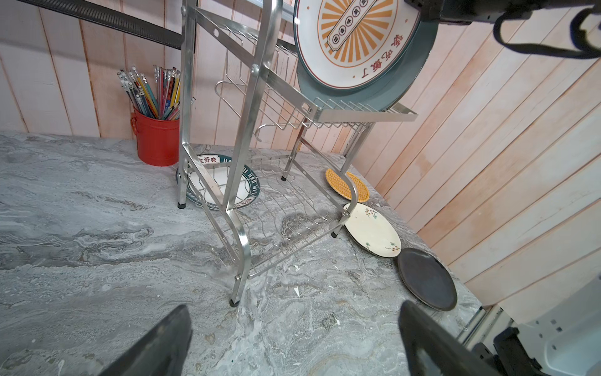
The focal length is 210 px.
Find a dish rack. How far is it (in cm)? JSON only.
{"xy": [264, 231], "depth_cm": 49.4}
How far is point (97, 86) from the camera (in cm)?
47.1
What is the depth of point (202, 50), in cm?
52.6
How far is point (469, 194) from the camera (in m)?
0.683
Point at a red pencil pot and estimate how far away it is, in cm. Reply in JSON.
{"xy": [157, 133], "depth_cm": 46.3}
